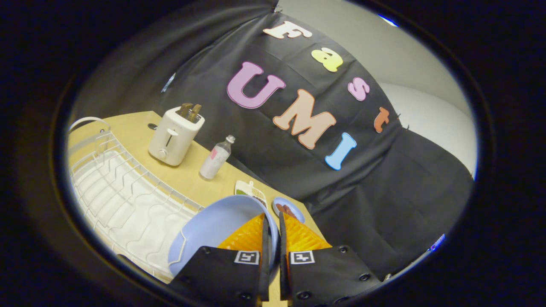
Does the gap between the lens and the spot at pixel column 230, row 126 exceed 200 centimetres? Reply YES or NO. NO
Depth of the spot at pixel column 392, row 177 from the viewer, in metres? 0.904 metres
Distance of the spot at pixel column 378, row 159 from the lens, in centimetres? 109.8 centimetres
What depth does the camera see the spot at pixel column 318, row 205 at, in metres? 1.077 metres
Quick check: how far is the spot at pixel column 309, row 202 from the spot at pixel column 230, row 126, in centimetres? 87.2 centimetres
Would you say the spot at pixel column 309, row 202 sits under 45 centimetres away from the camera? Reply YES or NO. NO
